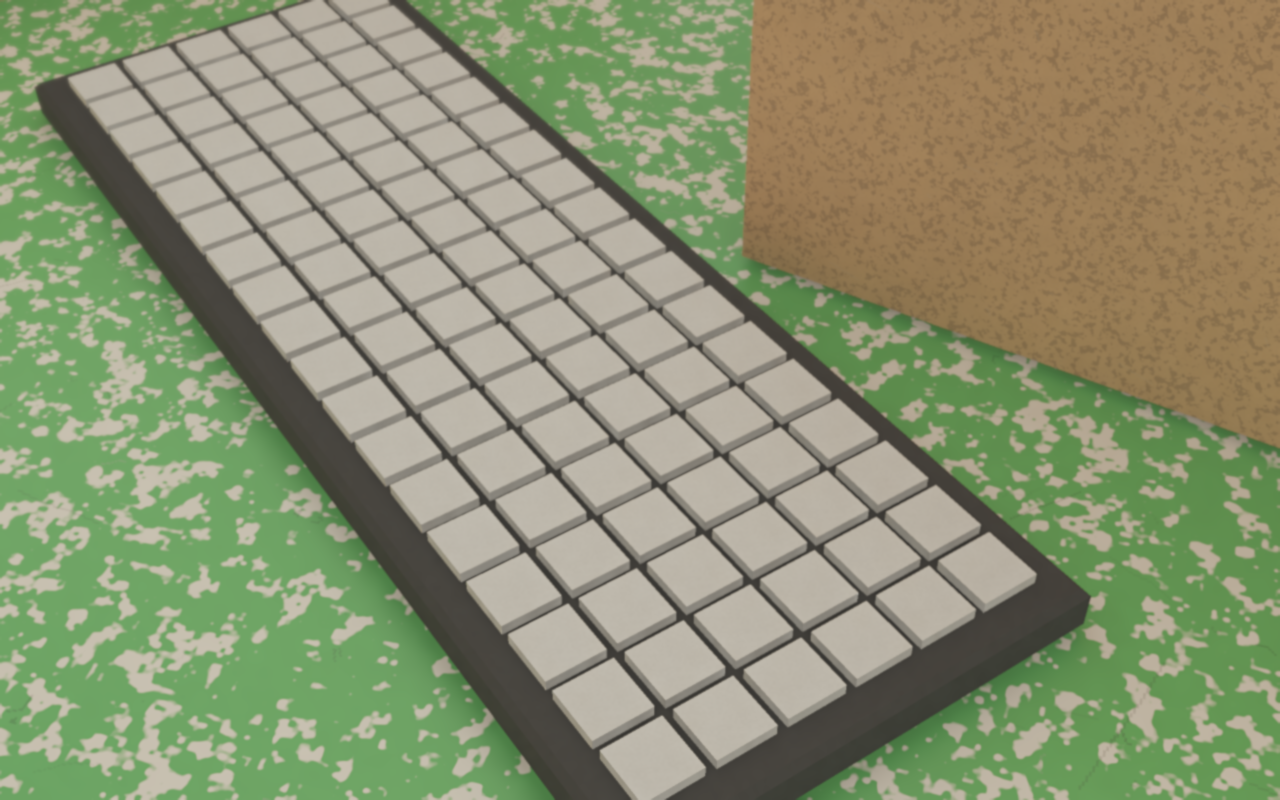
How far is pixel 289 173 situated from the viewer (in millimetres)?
510

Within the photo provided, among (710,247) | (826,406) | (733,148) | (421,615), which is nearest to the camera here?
(421,615)

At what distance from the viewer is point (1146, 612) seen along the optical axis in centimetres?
39.9

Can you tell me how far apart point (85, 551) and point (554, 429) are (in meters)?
0.12

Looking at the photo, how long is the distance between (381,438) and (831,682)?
13.3 centimetres

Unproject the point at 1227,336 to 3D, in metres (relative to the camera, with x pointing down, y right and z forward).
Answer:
(-0.016, 0.151, 0.424)

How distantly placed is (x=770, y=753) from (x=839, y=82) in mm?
185

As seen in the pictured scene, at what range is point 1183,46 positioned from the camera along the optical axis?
38.3 cm

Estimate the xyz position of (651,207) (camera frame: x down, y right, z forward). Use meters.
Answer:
(-0.061, 0.004, 0.521)

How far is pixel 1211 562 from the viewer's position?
41.0 centimetres

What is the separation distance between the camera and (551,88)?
0.57 metres

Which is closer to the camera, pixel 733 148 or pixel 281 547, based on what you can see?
pixel 281 547

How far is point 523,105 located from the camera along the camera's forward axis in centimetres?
53.9

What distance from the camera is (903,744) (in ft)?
1.22

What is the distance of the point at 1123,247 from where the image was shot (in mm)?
425

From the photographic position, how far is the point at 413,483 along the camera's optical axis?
1.340ft

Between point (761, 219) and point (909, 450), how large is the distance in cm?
9.8

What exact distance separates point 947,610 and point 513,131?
225 millimetres

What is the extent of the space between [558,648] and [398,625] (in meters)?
0.05

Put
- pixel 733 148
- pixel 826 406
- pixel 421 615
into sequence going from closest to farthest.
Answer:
1. pixel 421 615
2. pixel 826 406
3. pixel 733 148

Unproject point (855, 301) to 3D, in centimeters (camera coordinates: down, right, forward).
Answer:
(-2.9, 6.3, 48.6)

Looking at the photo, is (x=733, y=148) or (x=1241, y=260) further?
(x=733, y=148)

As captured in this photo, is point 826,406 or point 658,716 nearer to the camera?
point 658,716
